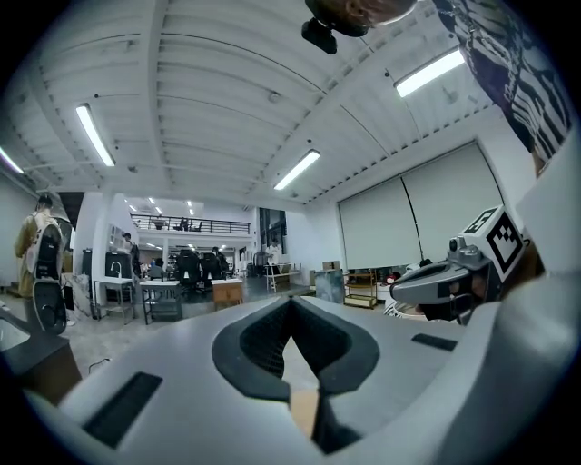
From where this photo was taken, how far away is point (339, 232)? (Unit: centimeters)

Approx. 348.8 centimeters.

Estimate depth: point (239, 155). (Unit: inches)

Approx. 83.3 inches.

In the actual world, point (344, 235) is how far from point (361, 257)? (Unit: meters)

Approx. 0.721 meters.

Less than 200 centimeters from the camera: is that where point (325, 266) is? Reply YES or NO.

NO.

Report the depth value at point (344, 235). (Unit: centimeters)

Approx. 346.8 centimeters.

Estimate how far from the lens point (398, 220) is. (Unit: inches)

Approx. 95.6 inches.

